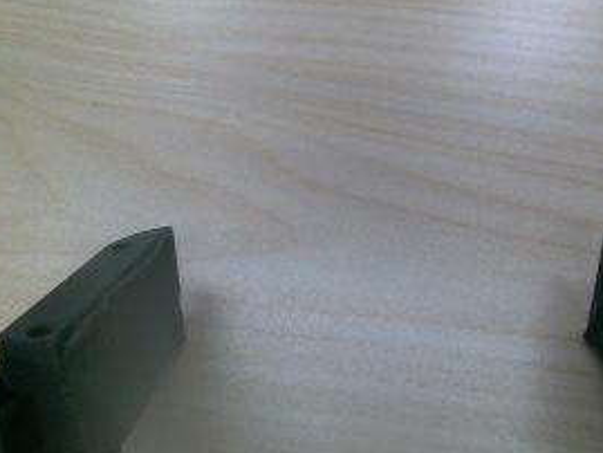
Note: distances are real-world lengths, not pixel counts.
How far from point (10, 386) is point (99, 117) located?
0.286ft

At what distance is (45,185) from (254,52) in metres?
0.065

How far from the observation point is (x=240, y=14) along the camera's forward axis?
147 mm

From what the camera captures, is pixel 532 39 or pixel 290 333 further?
pixel 532 39

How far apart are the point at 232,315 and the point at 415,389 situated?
0.133 feet

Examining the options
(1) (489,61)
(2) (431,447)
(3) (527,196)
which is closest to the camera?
(2) (431,447)

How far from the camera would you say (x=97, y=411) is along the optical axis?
0.066 meters

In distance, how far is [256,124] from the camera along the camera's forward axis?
0.127 metres

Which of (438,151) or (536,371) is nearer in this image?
(536,371)

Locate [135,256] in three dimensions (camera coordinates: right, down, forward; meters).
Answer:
(-0.026, 0.005, 0.078)

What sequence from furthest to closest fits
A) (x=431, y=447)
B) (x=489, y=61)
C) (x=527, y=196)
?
1. (x=489, y=61)
2. (x=527, y=196)
3. (x=431, y=447)

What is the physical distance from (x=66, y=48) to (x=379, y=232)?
106mm

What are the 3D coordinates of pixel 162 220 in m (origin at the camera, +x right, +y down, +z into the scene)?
(-0.032, -0.001, 0.115)

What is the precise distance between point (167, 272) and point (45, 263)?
4.3 cm

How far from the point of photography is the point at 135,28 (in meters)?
0.147

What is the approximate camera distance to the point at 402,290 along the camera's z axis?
0.104 metres

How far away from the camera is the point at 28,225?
118mm

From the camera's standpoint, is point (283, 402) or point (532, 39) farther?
point (532, 39)

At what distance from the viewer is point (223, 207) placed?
0.116 m

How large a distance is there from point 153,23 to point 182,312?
9.1 cm

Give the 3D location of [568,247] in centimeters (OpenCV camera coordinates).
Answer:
(6.1, 0.5, 10.5)

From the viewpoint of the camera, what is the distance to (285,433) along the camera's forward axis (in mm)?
92

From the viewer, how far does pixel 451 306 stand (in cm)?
10.1
